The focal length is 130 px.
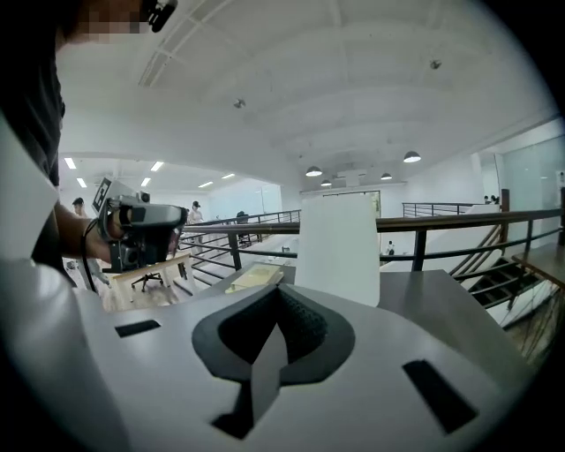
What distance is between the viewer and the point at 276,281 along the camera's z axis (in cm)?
65.7

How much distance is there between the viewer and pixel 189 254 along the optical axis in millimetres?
1299

